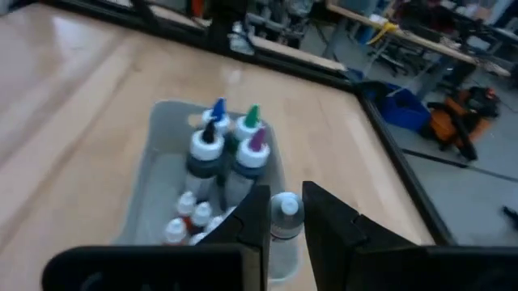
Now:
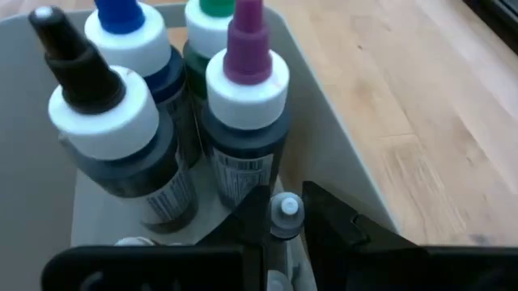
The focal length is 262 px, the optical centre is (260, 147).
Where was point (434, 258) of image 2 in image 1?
on the gripper
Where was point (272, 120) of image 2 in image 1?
[259, 165]
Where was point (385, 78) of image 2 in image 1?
[321, 169]
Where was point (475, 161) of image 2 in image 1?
hidden
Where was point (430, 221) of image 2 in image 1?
hidden
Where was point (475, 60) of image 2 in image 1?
[375, 173]
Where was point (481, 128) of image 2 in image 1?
[365, 208]
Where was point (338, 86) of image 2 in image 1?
[293, 166]
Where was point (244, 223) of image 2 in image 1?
on the gripper
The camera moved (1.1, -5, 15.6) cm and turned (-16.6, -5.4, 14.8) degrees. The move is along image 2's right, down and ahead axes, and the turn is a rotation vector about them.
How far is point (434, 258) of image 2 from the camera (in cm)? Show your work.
Same point in image 1: it moves with the camera, so can't triangulate
Depth: about 3.5 cm
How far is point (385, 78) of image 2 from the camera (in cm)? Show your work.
Same point in image 1: (321, 169)
Lens distortion: small
Corrected for the turn = (321, 169) rotated by (16.6, 5.4, -14.8) degrees = (343, 72)
Disparity in x = 343 - 385 = -42 px
Pixels from centre = 343 - 260 = 83 px
Depth = (focal length * move right - pixels from centre * move ahead) / disparity = (262 * 1.1 - 83 * 15.6) / (-42) = (288.2 - 1294.8) / (-42) = -1006.6 / (-42) = 24.0 cm
